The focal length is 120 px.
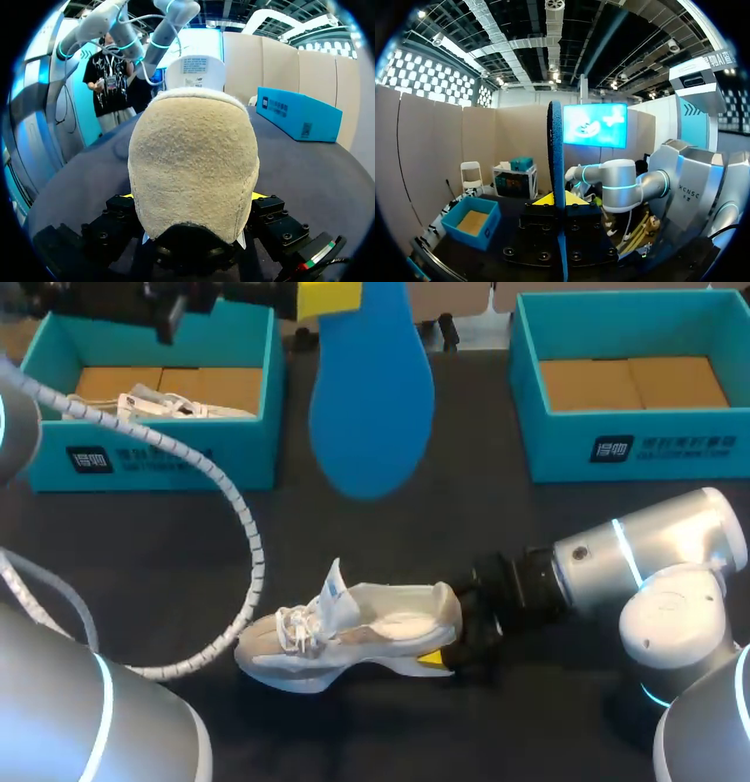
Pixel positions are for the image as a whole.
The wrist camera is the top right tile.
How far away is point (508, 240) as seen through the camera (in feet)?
1.716

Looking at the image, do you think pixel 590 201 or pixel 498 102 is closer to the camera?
pixel 590 201

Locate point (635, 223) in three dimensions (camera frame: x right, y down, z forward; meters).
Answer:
(1.195, 1.297, 1.451)

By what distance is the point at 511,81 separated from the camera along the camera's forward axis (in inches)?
265.64

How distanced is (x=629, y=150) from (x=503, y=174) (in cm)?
254.9

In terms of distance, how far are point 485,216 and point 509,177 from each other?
150.7cm

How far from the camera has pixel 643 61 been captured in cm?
350.3

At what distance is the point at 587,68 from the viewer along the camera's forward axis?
17.056ft

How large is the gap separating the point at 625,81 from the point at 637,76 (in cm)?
88.5

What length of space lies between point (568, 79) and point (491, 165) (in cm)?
663.3

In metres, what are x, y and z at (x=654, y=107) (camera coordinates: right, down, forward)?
(2.399, -0.927, 2.433)

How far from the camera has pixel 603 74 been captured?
572.4 centimetres

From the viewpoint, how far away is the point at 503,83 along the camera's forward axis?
6.599 m

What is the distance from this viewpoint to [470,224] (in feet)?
1.785

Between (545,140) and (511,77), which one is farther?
(511,77)

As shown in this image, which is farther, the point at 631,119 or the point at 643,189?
the point at 631,119

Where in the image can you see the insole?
(557,170)

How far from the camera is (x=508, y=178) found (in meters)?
2.096
